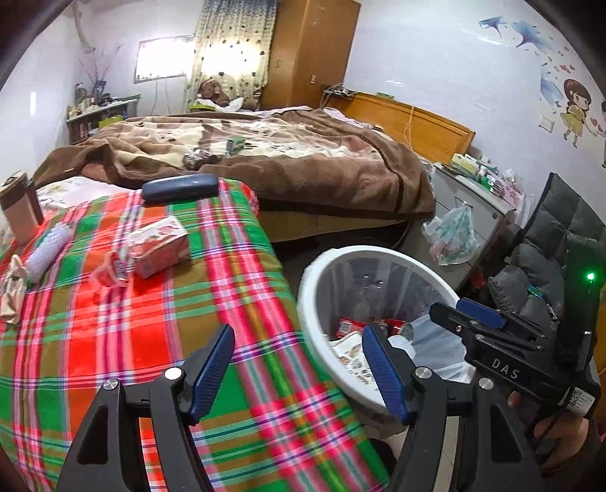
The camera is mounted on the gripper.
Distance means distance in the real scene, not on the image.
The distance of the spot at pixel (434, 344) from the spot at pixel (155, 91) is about 2906 mm.
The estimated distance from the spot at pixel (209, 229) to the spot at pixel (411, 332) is 342 mm.
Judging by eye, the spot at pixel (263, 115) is 1619 mm from the camera.
